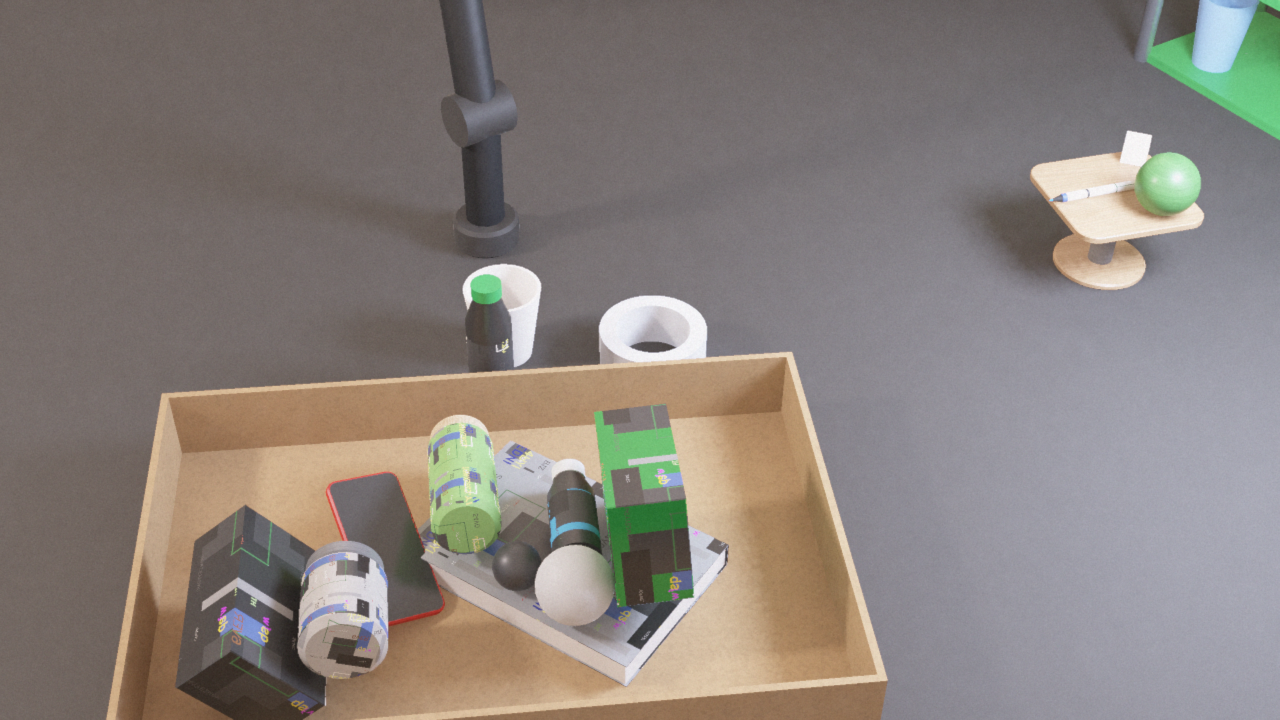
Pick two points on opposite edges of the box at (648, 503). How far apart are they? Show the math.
Real span ≈ 6.4 cm
Edge pixels: (605, 509), (685, 499)
Apparent span = sqrt((685 - 605)^2 + (509 - 499)^2) = 81 px
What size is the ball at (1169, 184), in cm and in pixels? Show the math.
Real span ≈ 6.6 cm
Edge pixels: (1134, 184), (1200, 184)
Apparent span = 1200 - 1134 = 66 px
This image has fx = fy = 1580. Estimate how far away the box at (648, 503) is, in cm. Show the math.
Distance = focal length * real span / apparent span = 1580 * 6.4 / 81 = 124.8 cm
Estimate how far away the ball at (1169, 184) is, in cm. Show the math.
Distance = focal length * real span / apparent span = 1580 * 6.6 / 66 = 158.0 cm
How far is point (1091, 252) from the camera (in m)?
1.76
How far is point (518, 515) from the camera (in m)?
1.43
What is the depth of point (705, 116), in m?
2.00
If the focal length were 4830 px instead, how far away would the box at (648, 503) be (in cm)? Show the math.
Distance = focal length * real span / apparent span = 4830 * 6.4 / 81 = 381.6 cm
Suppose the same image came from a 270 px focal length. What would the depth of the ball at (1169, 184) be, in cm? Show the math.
Distance = focal length * real span / apparent span = 270 * 6.6 / 66 = 27.0 cm
